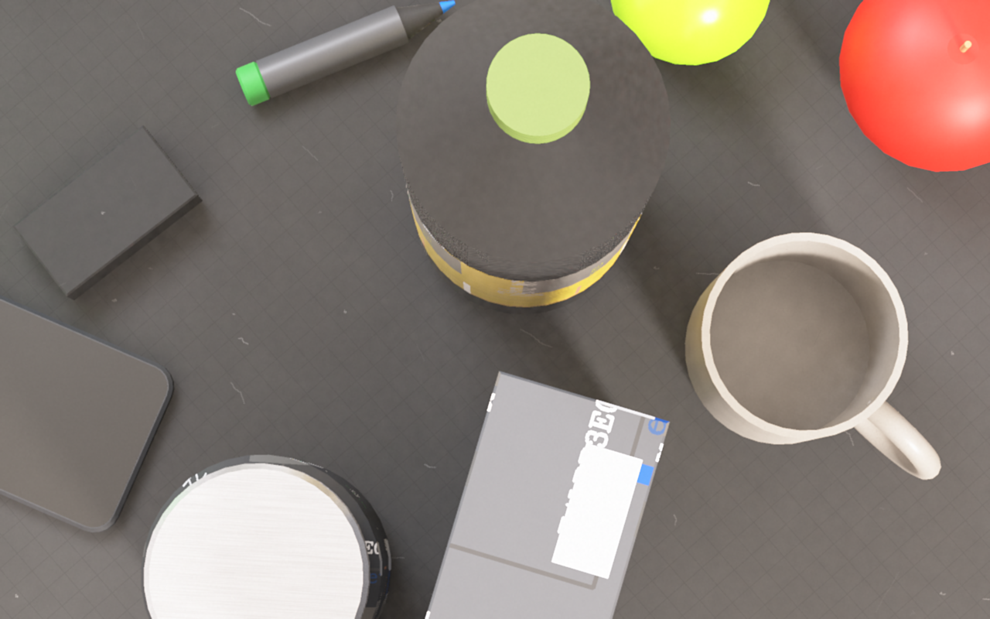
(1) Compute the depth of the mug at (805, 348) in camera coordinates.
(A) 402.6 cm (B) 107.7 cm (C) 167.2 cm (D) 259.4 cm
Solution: (B)
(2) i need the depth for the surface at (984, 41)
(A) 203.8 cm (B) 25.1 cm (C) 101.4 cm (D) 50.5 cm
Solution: (C)
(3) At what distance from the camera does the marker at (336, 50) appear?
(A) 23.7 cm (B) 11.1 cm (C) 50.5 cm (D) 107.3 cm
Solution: (D)
